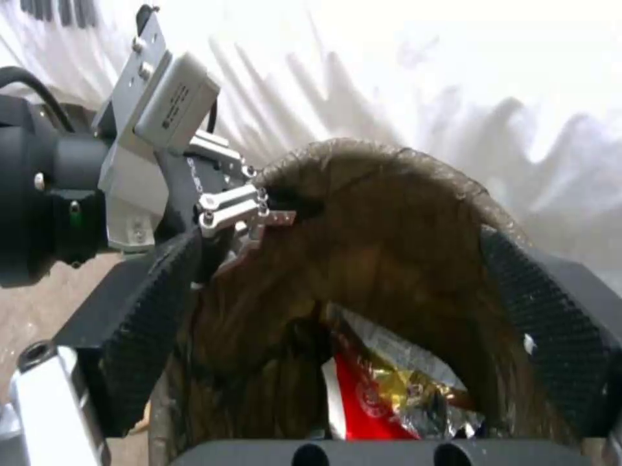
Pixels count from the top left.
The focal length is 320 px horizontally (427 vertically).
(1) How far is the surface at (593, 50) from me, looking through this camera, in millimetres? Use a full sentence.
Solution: Along the camera's viewing axis, the surface at (593, 50) is 237 millimeters out.
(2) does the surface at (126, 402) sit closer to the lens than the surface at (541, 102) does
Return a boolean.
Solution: true
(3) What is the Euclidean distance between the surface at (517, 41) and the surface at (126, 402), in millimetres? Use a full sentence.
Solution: The real-world distance between the surface at (517, 41) and the surface at (126, 402) is approximately 320 millimeters.
